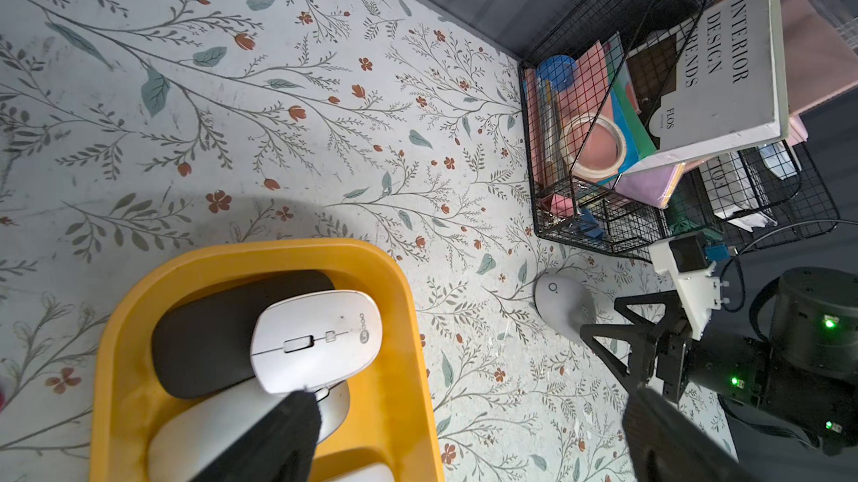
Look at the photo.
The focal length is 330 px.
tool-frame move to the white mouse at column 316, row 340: Left 3.8 inches, down 2.8 inches and forward 3.7 inches
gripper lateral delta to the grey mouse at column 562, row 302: Right 4.6 inches
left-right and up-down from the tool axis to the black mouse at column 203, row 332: Left 6.6 inches and down 2.6 inches
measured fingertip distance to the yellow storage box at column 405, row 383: 6.8 inches
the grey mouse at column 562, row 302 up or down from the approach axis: Down
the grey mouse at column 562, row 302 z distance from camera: 16.0 inches
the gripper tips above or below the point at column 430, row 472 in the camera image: Above
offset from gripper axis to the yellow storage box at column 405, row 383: Left 1.8 inches and down 5.0 inches
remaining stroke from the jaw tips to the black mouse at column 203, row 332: 3.7 inches
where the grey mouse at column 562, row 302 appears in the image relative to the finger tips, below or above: Above
